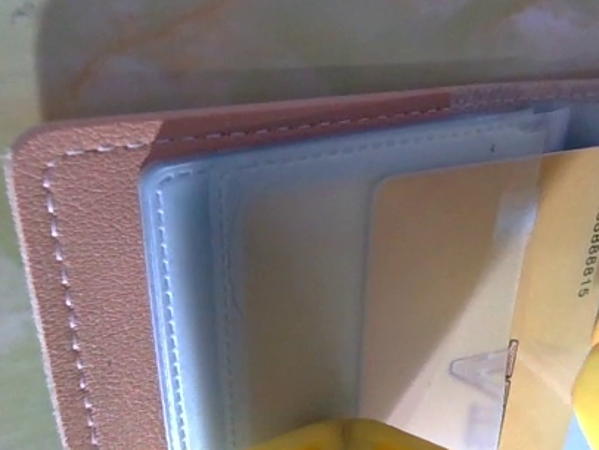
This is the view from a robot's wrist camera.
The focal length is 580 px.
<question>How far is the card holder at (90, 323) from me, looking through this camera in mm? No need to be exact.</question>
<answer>72</answer>
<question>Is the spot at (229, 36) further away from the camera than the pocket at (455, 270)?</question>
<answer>No.</answer>
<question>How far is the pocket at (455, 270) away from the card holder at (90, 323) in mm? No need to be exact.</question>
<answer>55</answer>
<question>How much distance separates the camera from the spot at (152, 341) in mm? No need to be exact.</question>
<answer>76</answer>
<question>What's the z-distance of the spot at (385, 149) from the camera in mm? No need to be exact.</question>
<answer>78</answer>
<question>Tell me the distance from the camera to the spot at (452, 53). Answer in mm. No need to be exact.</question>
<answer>87</answer>
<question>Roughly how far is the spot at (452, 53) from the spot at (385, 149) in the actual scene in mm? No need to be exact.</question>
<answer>22</answer>
